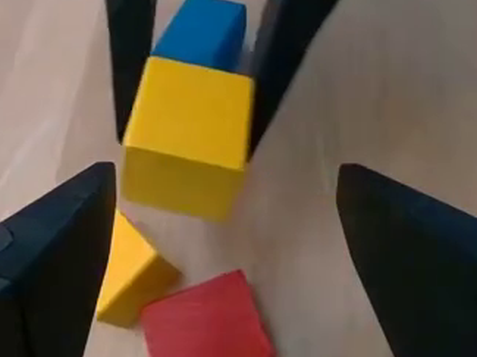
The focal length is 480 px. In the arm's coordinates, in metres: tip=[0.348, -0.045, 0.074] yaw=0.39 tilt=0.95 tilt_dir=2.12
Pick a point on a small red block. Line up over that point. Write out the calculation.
Small red block: at (209, 318)
Where the gripper would land: (236, 220)
Error right in the picture ≈ -0.016 m
Error up in the picture ≈ -0.016 m
Picture right, in the arm's axes = (cos(yaw), sin(yaw)) = (cos(0.39), sin(0.39)) = (0.925, 0.380)
Picture up, in the arm's axes = (-sin(yaw), cos(yaw)) = (-0.380, 0.925)
Move = error right × picture right + error up × picture up = -0.016 × (0.925, 0.380) + (-0.016) × (-0.380, 0.925) = (-0.009, -0.021) m
Goal = tip + move = (0.348, -0.045) + (-0.009, -0.021) = (0.339, -0.066) m
Length of the move = √((-0.009)² + (-0.021)²) = 0.023 m
Lined up already (within 0.02 m)? 0.023 ≥ 0.02, so no
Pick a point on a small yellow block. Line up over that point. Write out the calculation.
Small yellow block: at (131, 266)
Where the gripper would land: (236, 220)
Error right in the picture ≈ -0.040 m
Error up in the picture ≈ -0.001 m
Picture right, in the arm's axes = (cos(yaw), sin(yaw)) = (cos(0.39), sin(0.39)) = (0.925, 0.380)
Picture up, in the arm's axes = (-sin(yaw), cos(yaw)) = (-0.380, 0.925)
Move = error right × picture right + error up × picture up = -0.040 × (0.925, 0.380) + (-0.001) × (-0.380, 0.925) = (-0.037, -0.016) m
Goal = tip + move = (0.348, -0.045) + (-0.037, -0.016) = (0.311, -0.061) m
Length of the move = √((-0.037)² + (-0.016)²) = 0.040 m
Lined up already (within 0.02 m)? 0.040 ≥ 0.02, so no
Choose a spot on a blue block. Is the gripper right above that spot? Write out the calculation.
Blue block: at (201, 31)
Where the gripper would land: (236, 220)
Error right in the picture ≈ -0.014 m
Error up in the picture ≈ 0.099 m
Picture right, in the arm's axes = (cos(yaw), sin(yaw)) = (cos(0.39), sin(0.39)) = (0.925, 0.380)
Picture up, in the arm's axes = (-sin(yaw), cos(yaw)) = (-0.380, 0.925)
Move = error right × picture right + error up × picture up = -0.014 × (0.925, 0.380) + 0.099 × (-0.380, 0.925) = (-0.051, 0.086) m
Goal = tip + move = (0.348, -0.045) + (-0.051, 0.086) = (0.297, 0.041) m
Length of the move = √((-0.051)² + 0.086²) = 0.100 m
Lined up (within 0.02 m)? 0.100 ≥ 0.02, so no
